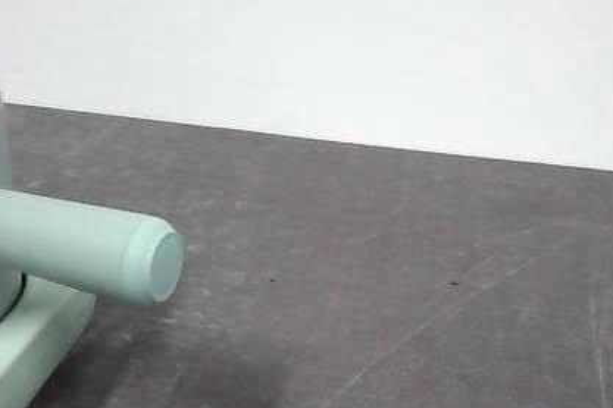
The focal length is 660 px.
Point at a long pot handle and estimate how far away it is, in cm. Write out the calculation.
Position in the image: (116, 253)
Edge pixels: (49, 278), (65, 201)
Size in pixels = sqrt((65 - 49)**2 + (278 - 201)**2) = 79 px
True size ~ 2.8 cm
Depth = focal length * true size / size in pixels = 660 * 2.8 / 79 = 23.4 cm
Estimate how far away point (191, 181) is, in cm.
58.4
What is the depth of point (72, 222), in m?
0.225
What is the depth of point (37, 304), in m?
0.292
